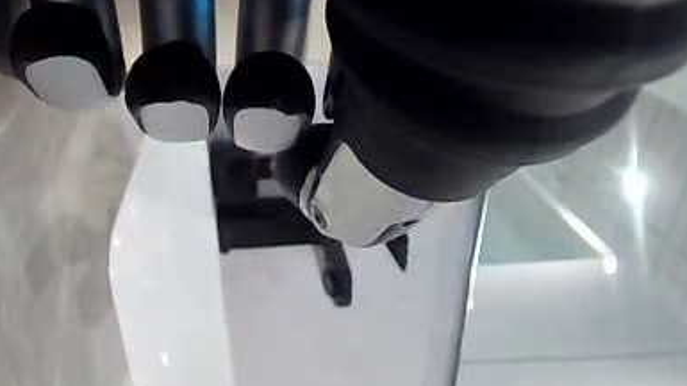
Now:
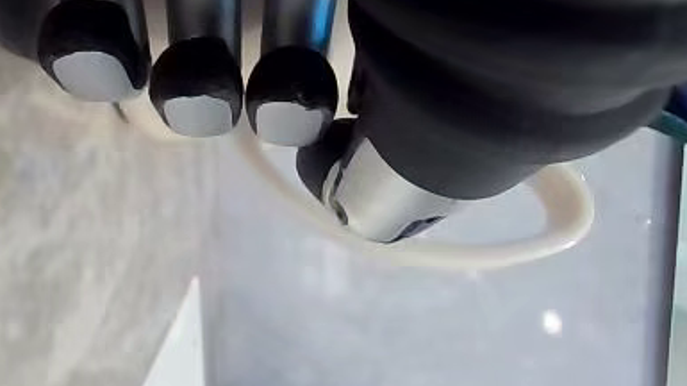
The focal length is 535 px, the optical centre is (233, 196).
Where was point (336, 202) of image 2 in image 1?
on the gripper
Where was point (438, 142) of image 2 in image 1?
on the gripper
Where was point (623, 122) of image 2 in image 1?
on the gripper
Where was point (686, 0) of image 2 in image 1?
on the gripper
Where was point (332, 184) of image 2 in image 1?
on the gripper
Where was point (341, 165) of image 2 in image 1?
on the gripper
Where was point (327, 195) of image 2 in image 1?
on the gripper
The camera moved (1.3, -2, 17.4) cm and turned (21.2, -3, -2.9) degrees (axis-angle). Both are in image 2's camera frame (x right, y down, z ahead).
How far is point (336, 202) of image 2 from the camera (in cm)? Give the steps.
Same point in image 1: it moves with the camera, so can't triangulate
Depth by eye ≈ 11.1 cm
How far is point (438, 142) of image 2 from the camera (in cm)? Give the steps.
Same point in image 1: it moves with the camera, so can't triangulate
Depth by eye ≈ 7.2 cm
